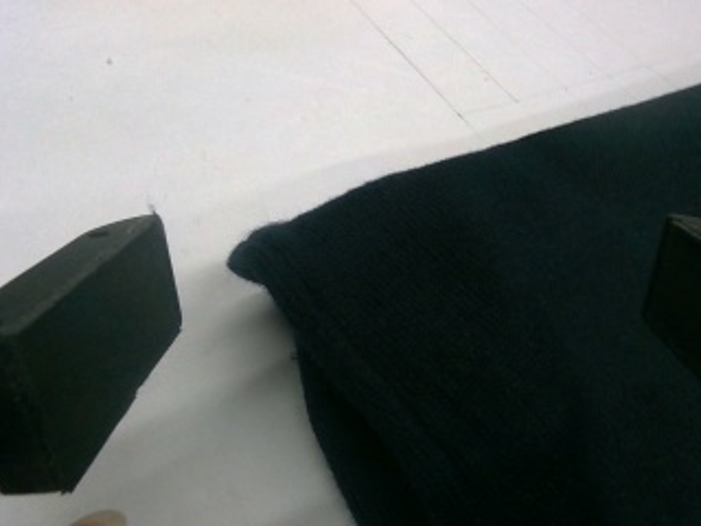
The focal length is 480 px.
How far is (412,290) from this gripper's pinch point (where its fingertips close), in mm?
15

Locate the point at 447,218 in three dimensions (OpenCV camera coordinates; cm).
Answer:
(2.7, -1.2, 12.9)

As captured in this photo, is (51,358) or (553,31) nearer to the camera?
(51,358)

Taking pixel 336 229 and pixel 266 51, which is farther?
pixel 266 51

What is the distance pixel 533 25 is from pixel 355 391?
0.745ft

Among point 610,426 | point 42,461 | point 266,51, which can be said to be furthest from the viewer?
point 266,51

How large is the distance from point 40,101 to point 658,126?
0.721ft

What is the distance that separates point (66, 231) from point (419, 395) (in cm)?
10.6

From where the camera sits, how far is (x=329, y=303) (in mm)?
113

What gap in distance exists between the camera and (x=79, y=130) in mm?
156

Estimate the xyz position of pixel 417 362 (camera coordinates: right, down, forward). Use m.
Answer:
(0.015, 0.022, 0.103)

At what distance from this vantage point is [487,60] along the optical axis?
0.21 meters

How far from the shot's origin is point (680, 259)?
77 mm

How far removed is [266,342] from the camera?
122mm

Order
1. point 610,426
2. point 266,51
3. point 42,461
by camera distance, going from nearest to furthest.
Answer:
1. point 42,461
2. point 610,426
3. point 266,51

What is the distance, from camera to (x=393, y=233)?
12.4cm

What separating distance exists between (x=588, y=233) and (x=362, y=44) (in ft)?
0.41

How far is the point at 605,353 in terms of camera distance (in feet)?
0.35

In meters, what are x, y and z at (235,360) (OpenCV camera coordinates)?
(-0.028, 0.024, 0.118)

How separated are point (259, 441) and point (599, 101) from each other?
0.20 metres

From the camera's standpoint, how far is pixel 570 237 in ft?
0.43

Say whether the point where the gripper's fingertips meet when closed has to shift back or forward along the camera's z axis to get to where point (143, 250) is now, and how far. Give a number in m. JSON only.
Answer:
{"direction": "back", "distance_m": 0.025}

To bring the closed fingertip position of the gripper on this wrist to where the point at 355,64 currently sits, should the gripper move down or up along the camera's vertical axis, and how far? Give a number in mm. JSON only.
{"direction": "up", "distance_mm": 77}

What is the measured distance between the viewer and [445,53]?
208mm

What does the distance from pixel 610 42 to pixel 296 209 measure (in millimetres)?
201

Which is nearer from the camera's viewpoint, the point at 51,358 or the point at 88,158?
the point at 51,358

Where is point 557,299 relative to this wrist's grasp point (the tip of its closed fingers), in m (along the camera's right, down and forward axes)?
(0.037, 0.013, 0.006)
